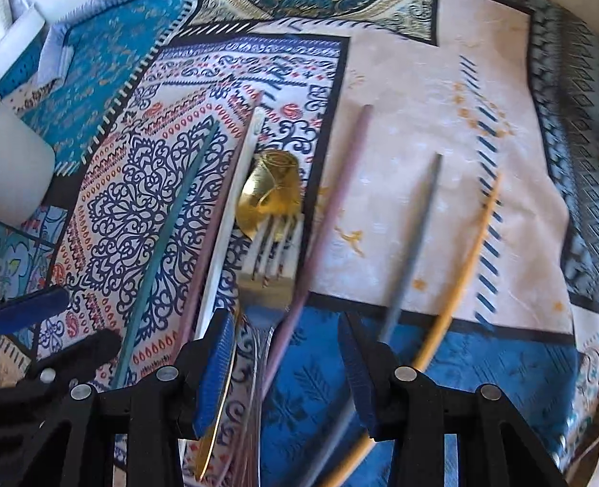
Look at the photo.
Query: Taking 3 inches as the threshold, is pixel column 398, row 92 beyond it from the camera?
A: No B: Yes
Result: B
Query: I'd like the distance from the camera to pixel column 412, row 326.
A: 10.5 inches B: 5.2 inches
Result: B
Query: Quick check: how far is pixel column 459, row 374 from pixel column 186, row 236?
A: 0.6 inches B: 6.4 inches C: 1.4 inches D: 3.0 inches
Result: B
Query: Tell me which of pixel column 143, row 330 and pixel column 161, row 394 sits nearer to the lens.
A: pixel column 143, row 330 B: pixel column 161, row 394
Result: B
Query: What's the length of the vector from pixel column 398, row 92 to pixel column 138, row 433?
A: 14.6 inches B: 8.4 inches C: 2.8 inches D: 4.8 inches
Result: B
